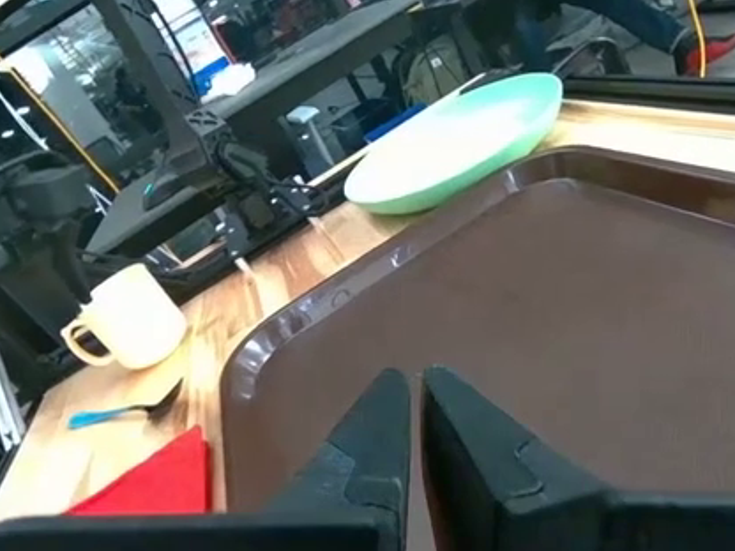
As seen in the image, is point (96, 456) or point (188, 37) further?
point (188, 37)

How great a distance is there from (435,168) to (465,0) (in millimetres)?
1906

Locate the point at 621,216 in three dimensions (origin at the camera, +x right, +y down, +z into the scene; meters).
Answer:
(0.178, -0.041, 0.408)

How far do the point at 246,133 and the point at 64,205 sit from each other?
1.842 feet

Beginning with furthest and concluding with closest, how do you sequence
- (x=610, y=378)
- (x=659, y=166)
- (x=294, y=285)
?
1. (x=294, y=285)
2. (x=659, y=166)
3. (x=610, y=378)

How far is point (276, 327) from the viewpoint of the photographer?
1.672ft

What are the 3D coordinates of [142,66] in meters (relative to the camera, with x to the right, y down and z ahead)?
(-0.251, -0.232, 0.636)

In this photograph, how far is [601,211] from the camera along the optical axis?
16.82 inches

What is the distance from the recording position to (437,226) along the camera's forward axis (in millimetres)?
518

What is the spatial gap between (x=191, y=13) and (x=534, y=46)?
175.0 cm

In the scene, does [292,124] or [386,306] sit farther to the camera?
[292,124]

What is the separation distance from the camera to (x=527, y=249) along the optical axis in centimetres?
43.6

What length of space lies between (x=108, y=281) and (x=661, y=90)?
0.56m

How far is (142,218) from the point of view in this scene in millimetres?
1065

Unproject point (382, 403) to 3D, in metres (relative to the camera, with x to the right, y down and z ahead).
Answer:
(0.002, 0.019, 0.086)

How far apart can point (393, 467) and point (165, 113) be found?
66.8cm

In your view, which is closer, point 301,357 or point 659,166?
point 659,166

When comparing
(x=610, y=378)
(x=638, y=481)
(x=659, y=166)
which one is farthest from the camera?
(x=659, y=166)

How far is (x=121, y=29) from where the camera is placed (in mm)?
620

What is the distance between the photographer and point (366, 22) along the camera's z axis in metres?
1.11

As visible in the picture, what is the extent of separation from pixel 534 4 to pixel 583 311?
8.452 feet

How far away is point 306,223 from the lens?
75.2 centimetres

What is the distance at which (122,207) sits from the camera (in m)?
1.28
